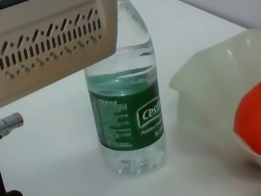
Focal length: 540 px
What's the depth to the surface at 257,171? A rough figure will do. About 46 cm.
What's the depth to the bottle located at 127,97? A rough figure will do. About 43 cm.
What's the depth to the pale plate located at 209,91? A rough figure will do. About 52 cm.
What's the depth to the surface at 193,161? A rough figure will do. About 48 cm.
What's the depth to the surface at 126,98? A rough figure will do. About 43 cm.
